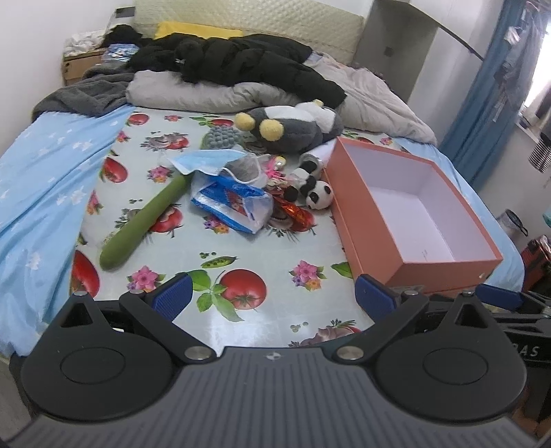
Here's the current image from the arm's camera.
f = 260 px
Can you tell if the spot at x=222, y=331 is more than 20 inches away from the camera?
no

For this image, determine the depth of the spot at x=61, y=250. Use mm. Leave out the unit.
309

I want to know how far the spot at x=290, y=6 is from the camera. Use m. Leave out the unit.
1.495

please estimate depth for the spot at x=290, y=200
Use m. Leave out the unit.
0.526

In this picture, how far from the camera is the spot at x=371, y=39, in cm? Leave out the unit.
176.8

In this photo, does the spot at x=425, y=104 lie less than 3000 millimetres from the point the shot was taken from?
yes

